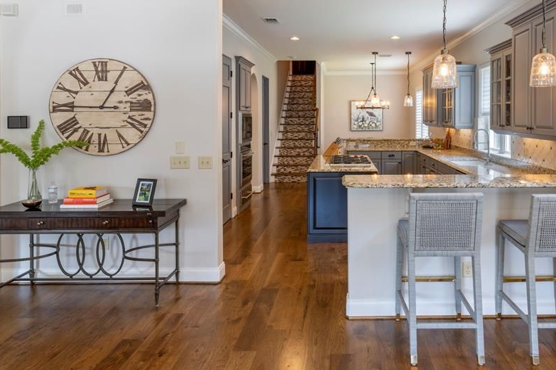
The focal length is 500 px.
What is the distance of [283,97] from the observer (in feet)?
40.7

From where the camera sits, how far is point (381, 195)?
3.43 meters

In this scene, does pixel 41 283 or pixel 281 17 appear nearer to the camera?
pixel 41 283

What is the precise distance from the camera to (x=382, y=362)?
2890 mm

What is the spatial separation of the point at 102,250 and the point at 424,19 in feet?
14.9

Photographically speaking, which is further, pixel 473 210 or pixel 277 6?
pixel 277 6

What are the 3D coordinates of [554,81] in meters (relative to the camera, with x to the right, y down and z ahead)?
(1.68, -0.62, 2.92)

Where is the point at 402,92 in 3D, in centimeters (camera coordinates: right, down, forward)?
(322, -238, 1264)

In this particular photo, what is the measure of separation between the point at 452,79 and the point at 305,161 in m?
8.18

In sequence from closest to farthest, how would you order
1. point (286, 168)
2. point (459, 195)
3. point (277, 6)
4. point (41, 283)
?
point (459, 195) → point (41, 283) → point (277, 6) → point (286, 168)

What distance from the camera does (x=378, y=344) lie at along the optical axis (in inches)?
123

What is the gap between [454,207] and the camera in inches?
112

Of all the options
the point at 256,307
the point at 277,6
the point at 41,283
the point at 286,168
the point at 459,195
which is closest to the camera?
the point at 459,195

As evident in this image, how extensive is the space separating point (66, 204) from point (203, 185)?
1062 millimetres

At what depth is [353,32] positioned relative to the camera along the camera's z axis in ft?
23.2

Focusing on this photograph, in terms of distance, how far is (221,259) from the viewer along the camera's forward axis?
453cm

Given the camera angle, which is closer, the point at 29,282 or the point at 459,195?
the point at 459,195

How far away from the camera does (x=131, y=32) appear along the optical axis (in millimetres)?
4254

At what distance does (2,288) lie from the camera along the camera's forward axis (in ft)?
14.4

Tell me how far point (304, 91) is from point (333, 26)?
19.6 ft

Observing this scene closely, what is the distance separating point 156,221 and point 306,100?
8.87m

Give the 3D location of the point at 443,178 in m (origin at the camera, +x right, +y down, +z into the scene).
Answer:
(1.19, -0.05, 3.54)

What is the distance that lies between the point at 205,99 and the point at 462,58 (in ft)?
15.9
